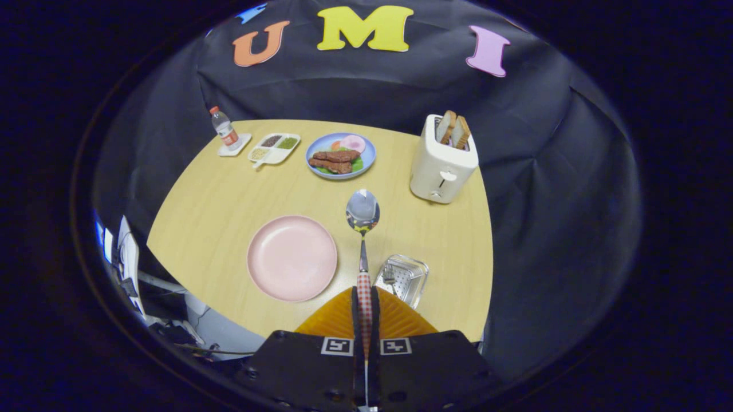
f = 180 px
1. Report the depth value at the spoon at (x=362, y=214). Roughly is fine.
It's 20 centimeters away.
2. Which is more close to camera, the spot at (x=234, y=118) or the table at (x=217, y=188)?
The table at (x=217, y=188) is nearer the lens.
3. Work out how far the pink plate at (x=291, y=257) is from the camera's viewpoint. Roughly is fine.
Maybe 35 centimeters.
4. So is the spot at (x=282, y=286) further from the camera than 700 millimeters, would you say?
no
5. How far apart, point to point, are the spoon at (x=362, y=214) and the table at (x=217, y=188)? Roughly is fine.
Approximately 55 centimeters.
